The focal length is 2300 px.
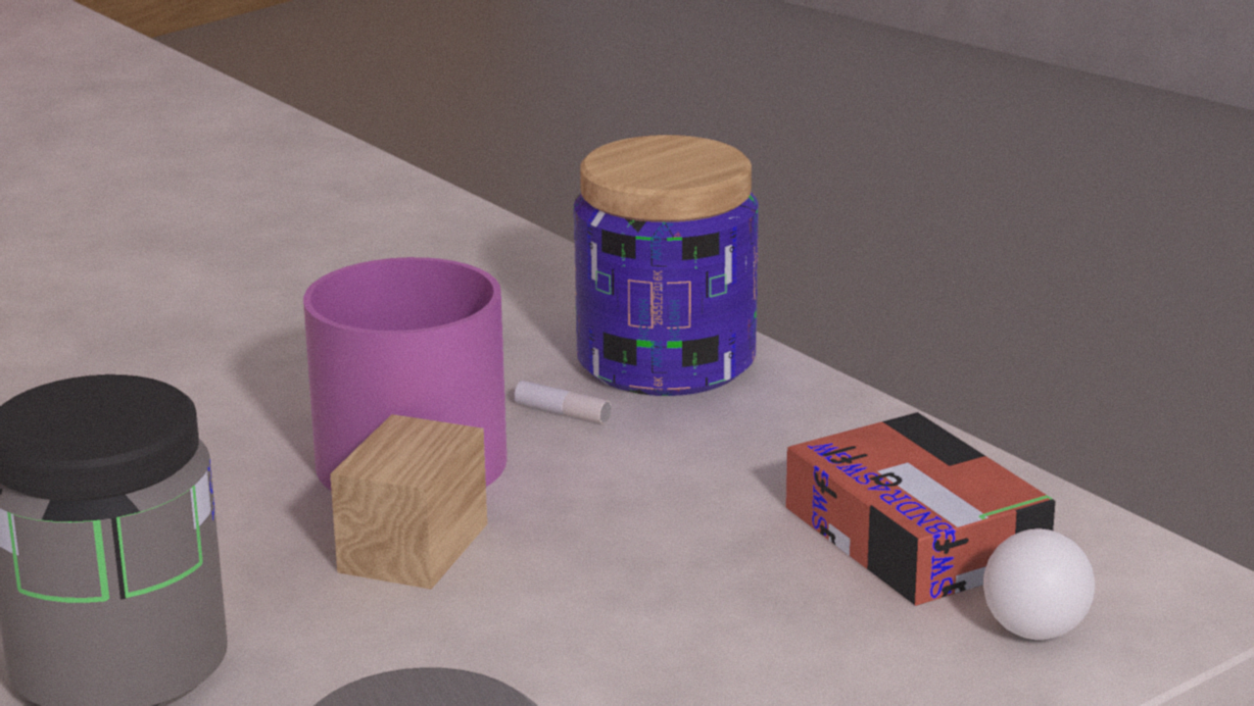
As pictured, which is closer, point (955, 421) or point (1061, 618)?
point (1061, 618)

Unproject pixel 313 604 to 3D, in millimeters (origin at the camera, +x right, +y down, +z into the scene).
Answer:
(-118, 95, 866)

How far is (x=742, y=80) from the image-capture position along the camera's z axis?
12.304ft

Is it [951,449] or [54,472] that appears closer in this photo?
[54,472]

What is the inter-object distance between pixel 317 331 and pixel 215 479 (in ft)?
0.286

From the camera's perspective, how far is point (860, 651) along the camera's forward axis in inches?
32.74

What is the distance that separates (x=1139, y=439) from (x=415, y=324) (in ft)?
5.566

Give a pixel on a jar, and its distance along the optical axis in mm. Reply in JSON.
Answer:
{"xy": [108, 544], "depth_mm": 763}

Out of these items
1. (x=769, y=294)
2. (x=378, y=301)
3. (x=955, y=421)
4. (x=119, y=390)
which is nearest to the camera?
(x=119, y=390)

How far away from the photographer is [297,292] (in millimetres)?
1143

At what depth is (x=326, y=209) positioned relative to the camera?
4.099 ft

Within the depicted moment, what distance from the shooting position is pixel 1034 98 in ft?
11.979

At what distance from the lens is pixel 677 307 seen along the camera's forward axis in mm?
1005

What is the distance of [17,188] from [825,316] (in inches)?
66.57

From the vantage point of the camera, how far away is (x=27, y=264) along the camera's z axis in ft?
3.875

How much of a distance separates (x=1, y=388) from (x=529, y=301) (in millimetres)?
255

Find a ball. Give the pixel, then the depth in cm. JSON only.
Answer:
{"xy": [1038, 584], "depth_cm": 81.5}

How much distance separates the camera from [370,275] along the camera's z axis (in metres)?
0.973

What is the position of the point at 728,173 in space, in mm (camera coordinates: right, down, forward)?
(44, -79, 1007)
